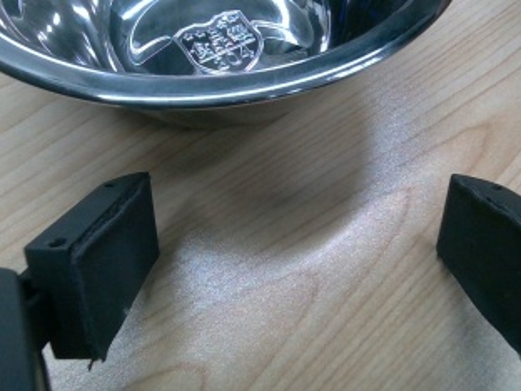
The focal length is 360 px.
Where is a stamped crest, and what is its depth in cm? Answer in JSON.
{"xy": [219, 44], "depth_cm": 13.3}
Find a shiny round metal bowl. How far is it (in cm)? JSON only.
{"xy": [161, 55], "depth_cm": 13.0}
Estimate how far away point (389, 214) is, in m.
0.11
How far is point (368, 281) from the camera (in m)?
0.10
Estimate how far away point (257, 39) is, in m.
0.13
